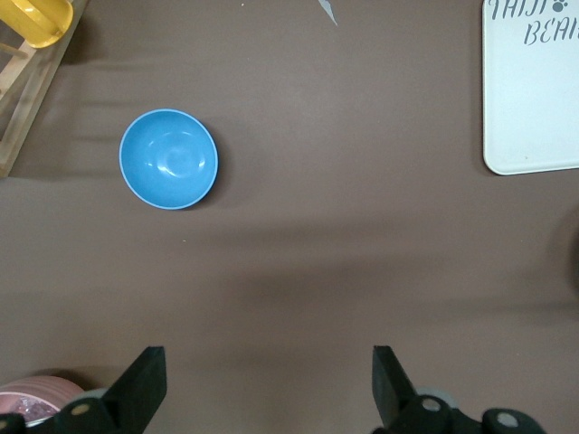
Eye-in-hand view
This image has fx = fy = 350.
<question>How far does the hand have to reach forward to get level with the blue bowl at pixel (167, 153)?
(a) 0.720 m
(b) 0.359 m
(c) 0.509 m</question>
<answer>b</answer>
<question>how to center the jaws on the blue bowl at pixel (167, 153)? left or right, up or down, how much
(a) 0.172 m to the right; 0.130 m up
(b) 0.172 m to the right; 0.130 m down
(c) 0.172 m to the left; 0.130 m up
(d) 0.172 m to the left; 0.130 m down</question>
<answer>c</answer>
